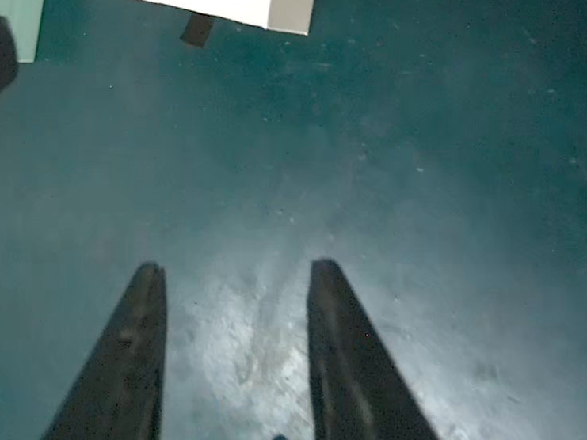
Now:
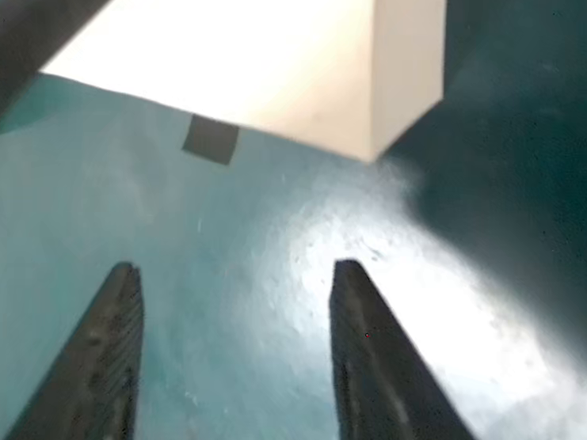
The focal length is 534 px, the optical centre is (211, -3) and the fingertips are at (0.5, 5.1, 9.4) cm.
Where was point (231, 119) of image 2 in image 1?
[210, 14]
